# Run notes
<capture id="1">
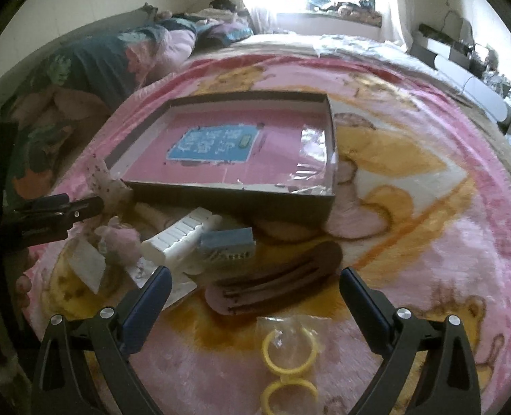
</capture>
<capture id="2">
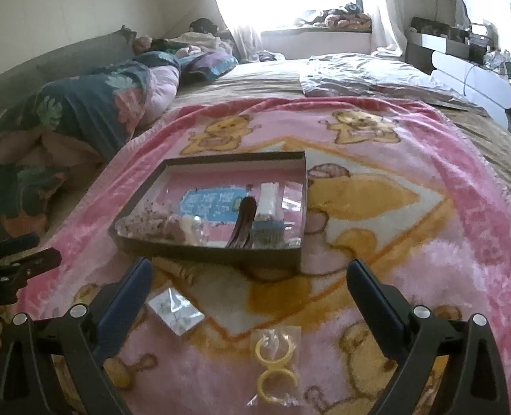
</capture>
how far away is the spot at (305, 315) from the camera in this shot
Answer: 9 in.
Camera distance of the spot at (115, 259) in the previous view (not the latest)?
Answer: 6 in.
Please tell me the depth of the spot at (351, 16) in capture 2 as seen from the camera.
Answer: 75 in.
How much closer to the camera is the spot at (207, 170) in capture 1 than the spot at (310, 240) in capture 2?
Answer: 3 in.
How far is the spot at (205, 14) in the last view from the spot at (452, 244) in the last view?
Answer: 120 in.
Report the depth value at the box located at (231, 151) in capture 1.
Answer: 10 in.
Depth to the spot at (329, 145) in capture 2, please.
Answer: 20 in.
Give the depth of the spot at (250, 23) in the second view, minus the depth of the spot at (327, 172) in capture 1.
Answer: 75 in.
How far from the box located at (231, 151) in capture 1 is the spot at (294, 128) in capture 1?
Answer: 4 in.
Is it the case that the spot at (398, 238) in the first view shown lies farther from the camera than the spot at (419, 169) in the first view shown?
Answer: No.
